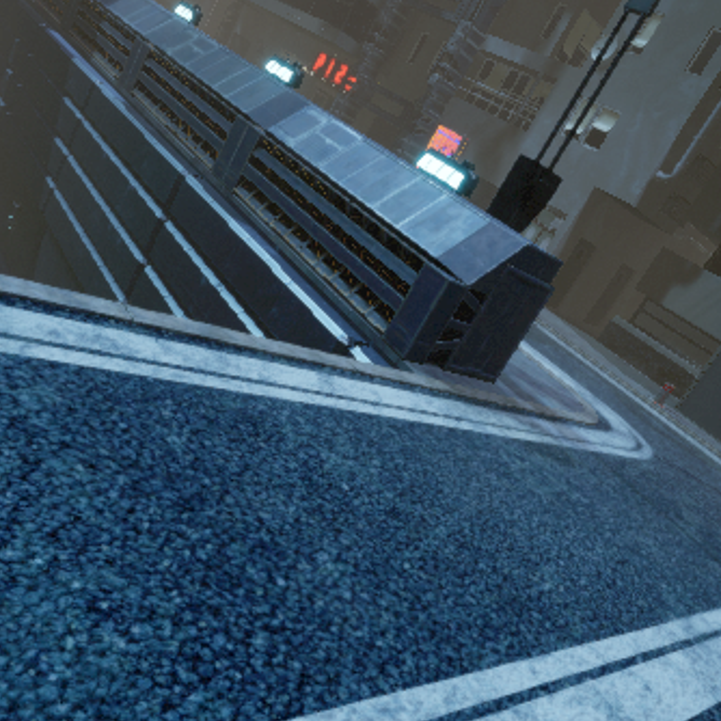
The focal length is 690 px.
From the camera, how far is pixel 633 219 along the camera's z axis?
905 inches

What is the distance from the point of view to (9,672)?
8.50 feet

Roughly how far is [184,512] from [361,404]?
9.70ft

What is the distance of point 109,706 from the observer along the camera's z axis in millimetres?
2648

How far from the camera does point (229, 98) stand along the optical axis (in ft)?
43.8

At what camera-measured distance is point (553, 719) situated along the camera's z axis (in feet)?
12.6

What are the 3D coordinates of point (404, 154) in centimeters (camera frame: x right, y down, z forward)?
(167, -736, 2478)

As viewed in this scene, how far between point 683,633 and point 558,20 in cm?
2501

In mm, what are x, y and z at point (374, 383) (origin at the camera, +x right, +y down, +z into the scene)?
(178, 251, 7482)

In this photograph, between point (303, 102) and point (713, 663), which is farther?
point (303, 102)

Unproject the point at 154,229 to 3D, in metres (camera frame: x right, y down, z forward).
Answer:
(-3.84, -2.46, 13.42)

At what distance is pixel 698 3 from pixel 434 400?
18244 mm

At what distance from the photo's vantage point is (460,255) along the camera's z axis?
8726 mm

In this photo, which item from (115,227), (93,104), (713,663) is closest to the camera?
(713,663)

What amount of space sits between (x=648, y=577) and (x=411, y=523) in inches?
114

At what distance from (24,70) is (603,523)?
21.6m

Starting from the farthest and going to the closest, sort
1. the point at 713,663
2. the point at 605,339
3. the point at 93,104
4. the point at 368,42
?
the point at 368,42, the point at 605,339, the point at 93,104, the point at 713,663

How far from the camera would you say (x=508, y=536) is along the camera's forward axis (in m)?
5.68

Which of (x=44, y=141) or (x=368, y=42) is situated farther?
(x=368, y=42)

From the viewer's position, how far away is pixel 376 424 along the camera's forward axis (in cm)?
640

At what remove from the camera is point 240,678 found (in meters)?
3.05

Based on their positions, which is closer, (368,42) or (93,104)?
(93,104)

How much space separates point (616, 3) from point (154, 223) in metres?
20.9
